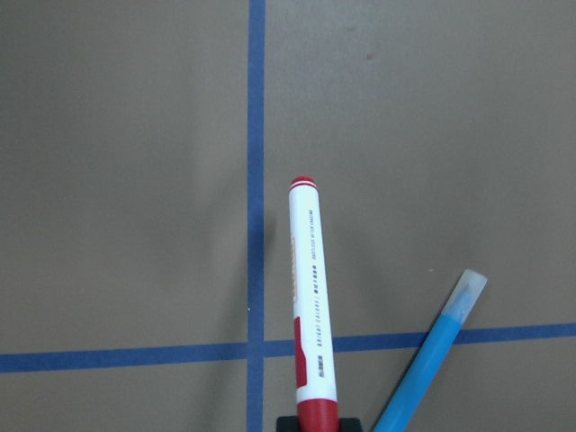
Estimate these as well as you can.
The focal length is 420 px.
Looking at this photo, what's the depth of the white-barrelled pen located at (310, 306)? 16.5 cm
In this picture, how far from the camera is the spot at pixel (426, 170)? 28.2 cm
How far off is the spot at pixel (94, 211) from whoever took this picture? 23.1 cm
